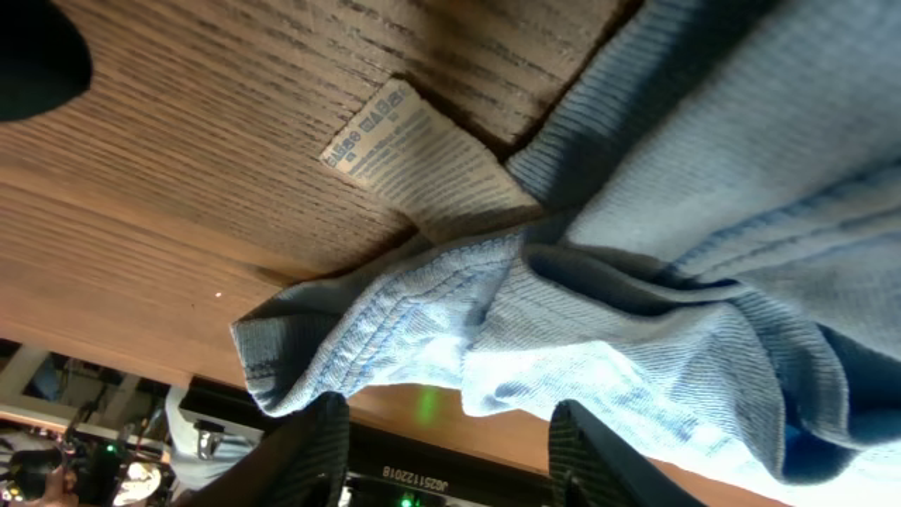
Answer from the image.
Tell the distance of the fingers tips to the blue fabric @ (752,110). Report lengths in cm. Around 7.5 cm, I'd say.
